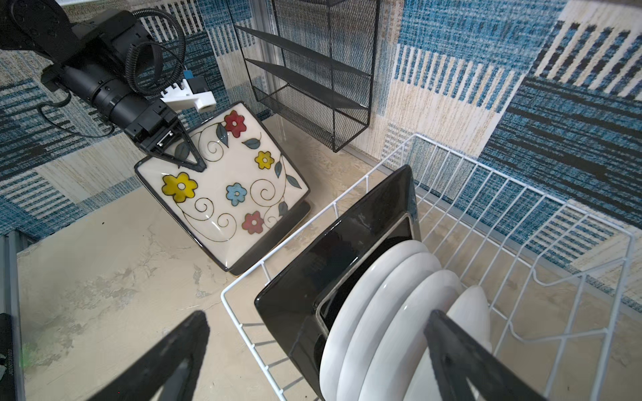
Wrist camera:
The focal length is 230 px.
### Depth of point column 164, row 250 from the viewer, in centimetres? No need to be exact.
46 centimetres

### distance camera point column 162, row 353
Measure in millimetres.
71 millimetres

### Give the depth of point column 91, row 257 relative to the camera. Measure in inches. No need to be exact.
18 inches

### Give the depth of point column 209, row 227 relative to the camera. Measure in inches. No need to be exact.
15 inches

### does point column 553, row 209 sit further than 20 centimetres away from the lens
Yep

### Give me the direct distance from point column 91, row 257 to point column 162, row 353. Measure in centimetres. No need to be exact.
57 centimetres

